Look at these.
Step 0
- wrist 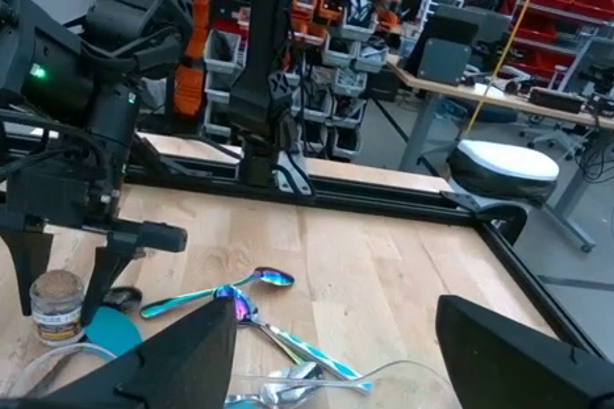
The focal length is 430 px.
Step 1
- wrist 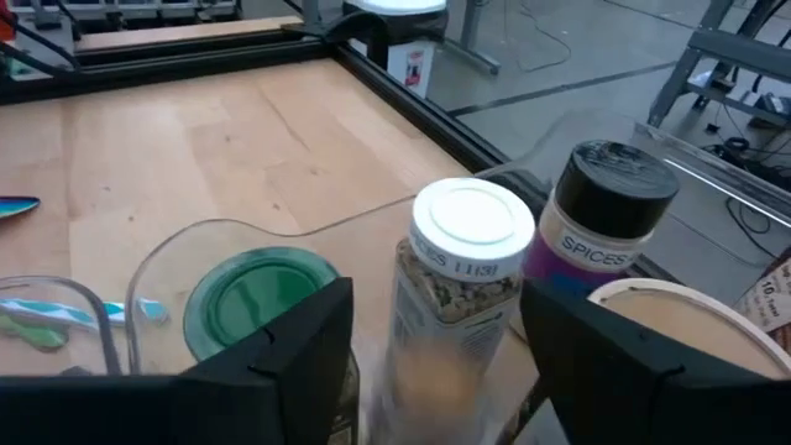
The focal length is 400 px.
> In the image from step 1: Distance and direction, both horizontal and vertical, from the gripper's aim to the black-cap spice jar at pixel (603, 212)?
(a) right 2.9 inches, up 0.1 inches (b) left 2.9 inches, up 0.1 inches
a
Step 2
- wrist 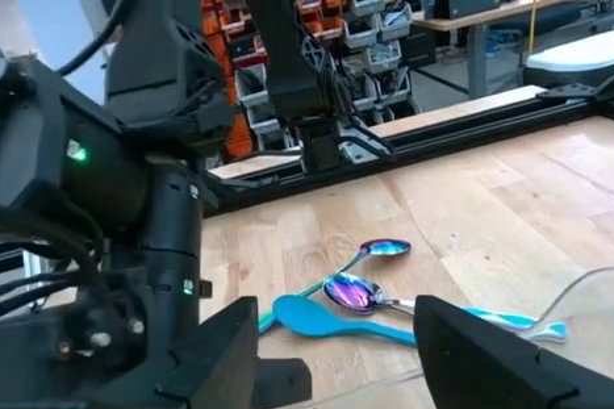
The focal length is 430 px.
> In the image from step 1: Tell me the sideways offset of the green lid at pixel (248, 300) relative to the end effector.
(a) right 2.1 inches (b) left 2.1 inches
b
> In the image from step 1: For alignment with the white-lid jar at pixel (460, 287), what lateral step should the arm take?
right 0.4 inches
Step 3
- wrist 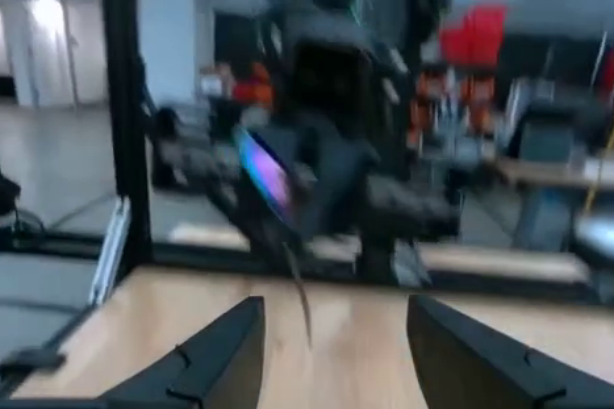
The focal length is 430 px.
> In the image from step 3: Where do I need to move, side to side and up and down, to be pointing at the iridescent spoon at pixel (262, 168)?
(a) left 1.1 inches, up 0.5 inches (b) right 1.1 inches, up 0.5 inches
a
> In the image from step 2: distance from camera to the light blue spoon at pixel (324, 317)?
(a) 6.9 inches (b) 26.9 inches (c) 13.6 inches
c
